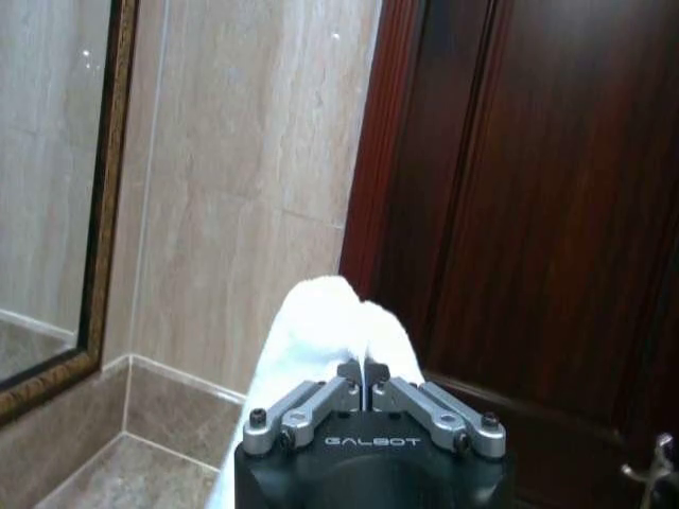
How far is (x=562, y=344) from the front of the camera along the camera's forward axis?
71.8 cm

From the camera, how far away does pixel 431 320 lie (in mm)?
744

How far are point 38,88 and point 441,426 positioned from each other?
0.906 meters

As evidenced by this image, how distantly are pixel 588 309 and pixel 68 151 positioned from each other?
108.1 centimetres

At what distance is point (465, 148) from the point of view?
2.325 feet

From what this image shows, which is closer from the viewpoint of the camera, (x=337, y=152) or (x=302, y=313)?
(x=302, y=313)

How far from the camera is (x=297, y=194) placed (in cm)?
66.2

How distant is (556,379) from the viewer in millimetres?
725

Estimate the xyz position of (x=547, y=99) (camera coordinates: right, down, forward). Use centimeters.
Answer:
(40.1, -23.9, 68.4)

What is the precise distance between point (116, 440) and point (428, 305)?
66.5cm

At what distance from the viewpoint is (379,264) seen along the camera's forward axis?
745mm

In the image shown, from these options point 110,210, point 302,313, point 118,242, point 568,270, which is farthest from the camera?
point 568,270

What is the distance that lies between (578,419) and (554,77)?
52.9cm

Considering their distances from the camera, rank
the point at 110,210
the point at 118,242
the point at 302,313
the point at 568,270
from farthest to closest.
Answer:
the point at 568,270
the point at 118,242
the point at 110,210
the point at 302,313

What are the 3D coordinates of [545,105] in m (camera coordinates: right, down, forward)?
(0.397, -0.230, 0.685)

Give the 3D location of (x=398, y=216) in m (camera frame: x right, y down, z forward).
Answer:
(0.112, -0.068, 0.733)

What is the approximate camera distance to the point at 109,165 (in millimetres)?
560

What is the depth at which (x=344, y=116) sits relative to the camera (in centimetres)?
64.7

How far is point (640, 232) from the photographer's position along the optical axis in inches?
26.86

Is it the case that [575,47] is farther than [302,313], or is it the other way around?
[575,47]

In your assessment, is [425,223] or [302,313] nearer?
[302,313]

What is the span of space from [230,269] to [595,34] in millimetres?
786

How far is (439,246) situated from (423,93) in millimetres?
238
